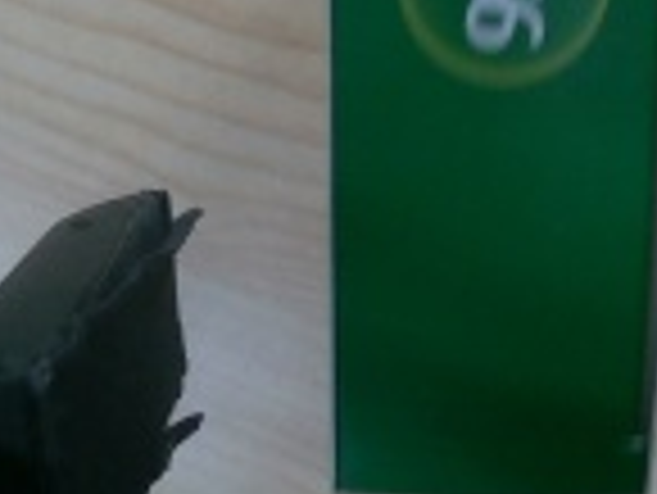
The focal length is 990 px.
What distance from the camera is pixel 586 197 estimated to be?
7.5 centimetres

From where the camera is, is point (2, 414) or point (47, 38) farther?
point (47, 38)

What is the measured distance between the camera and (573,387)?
0.081 meters

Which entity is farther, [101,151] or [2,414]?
[101,151]

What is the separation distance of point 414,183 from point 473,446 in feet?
0.077

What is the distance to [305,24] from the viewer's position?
0.215 meters

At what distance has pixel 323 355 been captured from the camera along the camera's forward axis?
0.781ft

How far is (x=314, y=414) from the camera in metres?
0.243

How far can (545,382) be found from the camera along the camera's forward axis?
3.19 inches

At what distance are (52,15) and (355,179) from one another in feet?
0.537

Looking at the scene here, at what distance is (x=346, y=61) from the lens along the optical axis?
0.245 feet

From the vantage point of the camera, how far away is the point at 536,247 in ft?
0.253

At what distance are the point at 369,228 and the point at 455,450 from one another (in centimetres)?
2.1

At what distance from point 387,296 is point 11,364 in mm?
29

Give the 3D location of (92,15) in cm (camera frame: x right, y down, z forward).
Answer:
(-5.2, -5.1, 22.1)

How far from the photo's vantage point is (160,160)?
0.229 metres

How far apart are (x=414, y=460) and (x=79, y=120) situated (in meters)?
0.164

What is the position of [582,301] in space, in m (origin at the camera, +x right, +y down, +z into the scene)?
(0.021, 0.004, 0.078)

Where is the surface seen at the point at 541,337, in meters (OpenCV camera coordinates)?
(0.018, 0.007, 0.080)

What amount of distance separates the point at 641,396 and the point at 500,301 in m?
0.014
